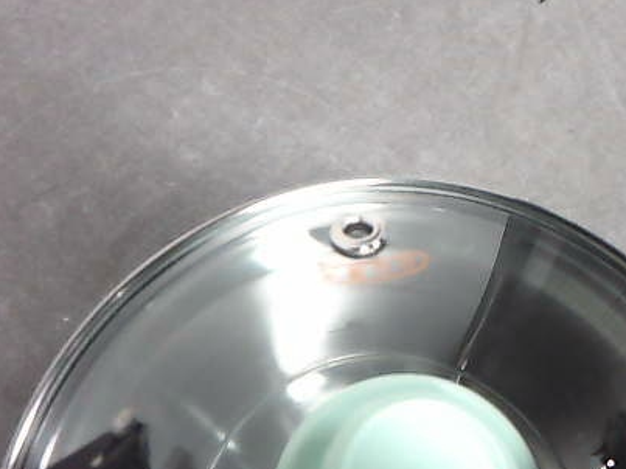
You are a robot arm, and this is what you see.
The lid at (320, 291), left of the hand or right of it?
Left, as far as I can tell.
